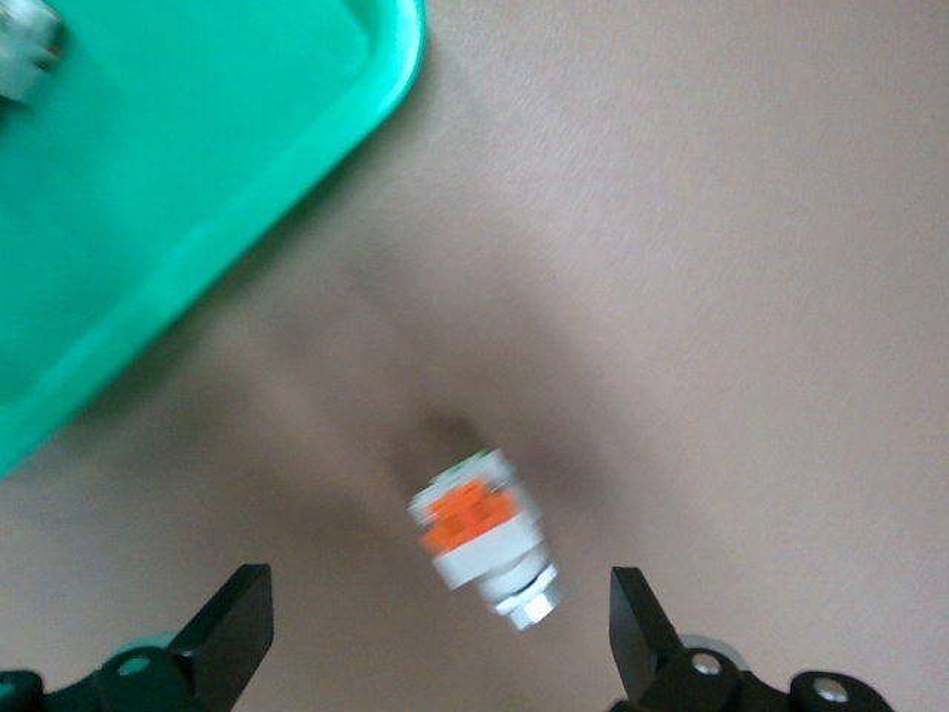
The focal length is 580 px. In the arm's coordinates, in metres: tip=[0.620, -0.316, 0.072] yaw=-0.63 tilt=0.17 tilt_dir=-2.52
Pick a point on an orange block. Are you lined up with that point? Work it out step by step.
Orange block: pixel (482, 536)
Spot straight below the gripper: (458, 496)
Gap right in the picture ≈ 0.009 m
Gap up in the picture ≈ -0.016 m
Picture right, in the arm's axes = (cos(yaw), sin(yaw)) = (cos(-0.63), sin(-0.63)) = (0.808, -0.589)
Picture up, in the arm's axes = (-sin(yaw), cos(yaw)) = (0.589, 0.808)
Move = gap right × picture right + gap up × picture up = 0.009 × (0.808, -0.589) + (-0.016) × (0.589, 0.808) = (-0.002, -0.018) m
New position = tip + move = (0.620, -0.316) + (-0.002, -0.018) = (0.618, -0.334) m
Distance to move = √((-0.002)² + (-0.018)²) = 0.018 m
Lined up (within 0.02 m)? 0.018 < 0.02, so yes
